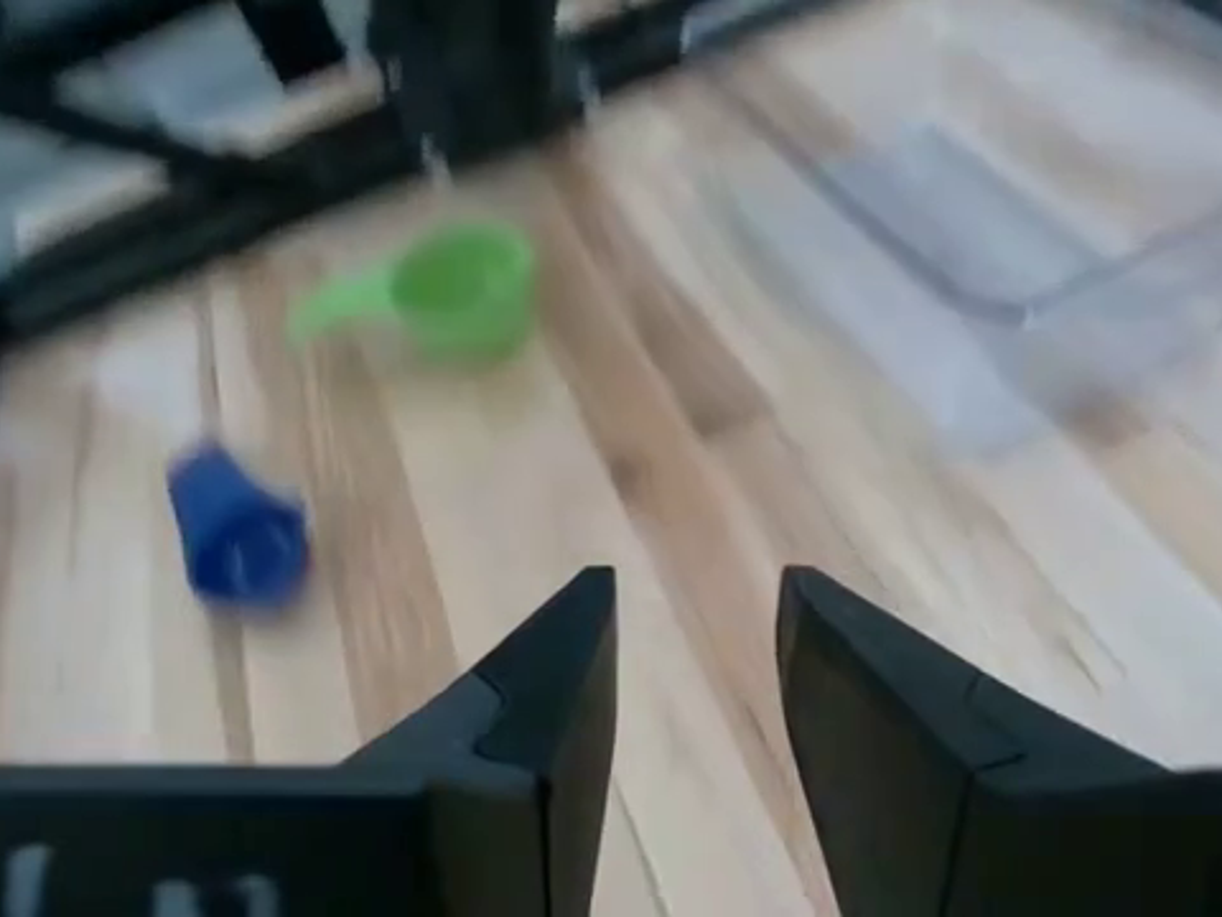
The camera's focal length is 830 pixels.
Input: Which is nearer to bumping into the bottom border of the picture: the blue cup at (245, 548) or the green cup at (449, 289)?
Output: The blue cup
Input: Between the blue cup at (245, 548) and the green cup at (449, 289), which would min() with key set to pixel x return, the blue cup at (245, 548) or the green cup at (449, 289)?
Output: The blue cup
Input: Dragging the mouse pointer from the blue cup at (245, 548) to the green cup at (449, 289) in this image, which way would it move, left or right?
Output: Right
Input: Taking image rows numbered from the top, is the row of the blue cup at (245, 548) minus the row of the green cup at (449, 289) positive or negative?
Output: Positive
